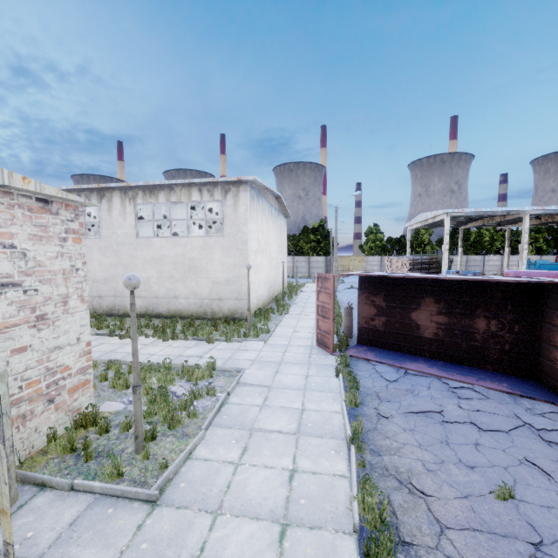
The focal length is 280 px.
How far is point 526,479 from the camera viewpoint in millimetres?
4719

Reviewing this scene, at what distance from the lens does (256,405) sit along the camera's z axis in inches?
280

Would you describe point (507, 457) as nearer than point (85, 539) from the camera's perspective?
No

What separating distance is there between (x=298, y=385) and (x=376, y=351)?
4.03 m

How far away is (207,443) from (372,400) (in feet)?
14.0

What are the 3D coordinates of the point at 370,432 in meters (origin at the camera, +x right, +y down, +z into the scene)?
(1.97, 3.30, 6.02)

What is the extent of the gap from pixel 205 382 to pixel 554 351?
31.7 feet

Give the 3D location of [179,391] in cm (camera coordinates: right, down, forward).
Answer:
(-269, 302, 752)

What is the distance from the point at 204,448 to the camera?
5.53 m

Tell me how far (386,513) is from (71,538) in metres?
4.41

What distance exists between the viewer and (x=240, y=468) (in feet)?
16.4

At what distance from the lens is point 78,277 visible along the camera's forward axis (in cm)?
635

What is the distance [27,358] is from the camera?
528cm

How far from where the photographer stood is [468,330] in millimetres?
9141

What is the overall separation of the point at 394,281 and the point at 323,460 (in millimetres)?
7204

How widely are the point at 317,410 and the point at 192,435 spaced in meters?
2.96

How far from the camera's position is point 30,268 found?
5.31 metres

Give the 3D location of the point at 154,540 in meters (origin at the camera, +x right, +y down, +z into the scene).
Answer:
(-1.67, 3.51, 3.75)

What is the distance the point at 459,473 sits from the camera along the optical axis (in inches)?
190

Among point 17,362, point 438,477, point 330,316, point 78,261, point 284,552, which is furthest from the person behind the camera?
point 330,316

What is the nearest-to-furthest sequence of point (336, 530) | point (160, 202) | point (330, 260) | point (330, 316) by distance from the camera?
point (336, 530) → point (330, 316) → point (160, 202) → point (330, 260)

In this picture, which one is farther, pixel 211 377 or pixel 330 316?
pixel 330 316

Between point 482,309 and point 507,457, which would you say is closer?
point 507,457
